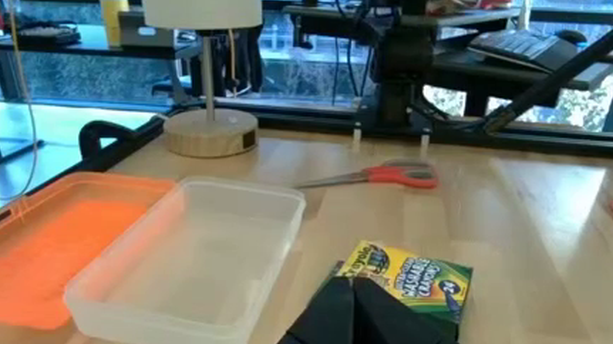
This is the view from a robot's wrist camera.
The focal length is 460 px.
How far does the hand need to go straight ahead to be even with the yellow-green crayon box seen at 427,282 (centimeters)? Around 22.2 cm to go.
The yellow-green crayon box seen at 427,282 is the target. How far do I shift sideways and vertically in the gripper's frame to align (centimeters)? Shift 8.0 cm right and 10.9 cm down.
